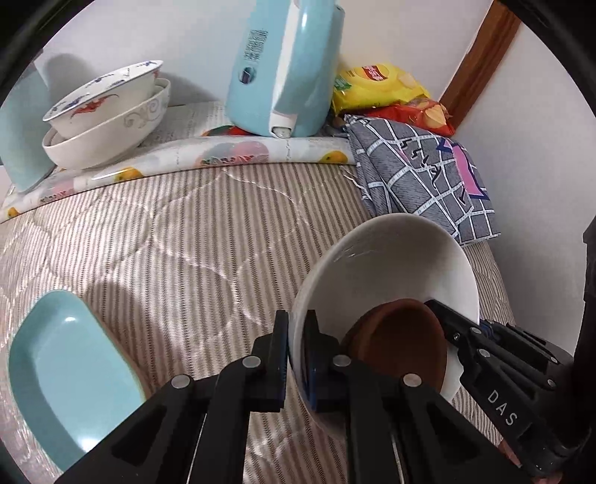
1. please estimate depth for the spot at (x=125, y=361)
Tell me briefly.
That's 10.6 cm.
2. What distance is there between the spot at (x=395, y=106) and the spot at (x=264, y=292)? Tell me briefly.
Approximately 34.7 cm.
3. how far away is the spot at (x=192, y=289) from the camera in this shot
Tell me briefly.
Approximately 17.6 cm.
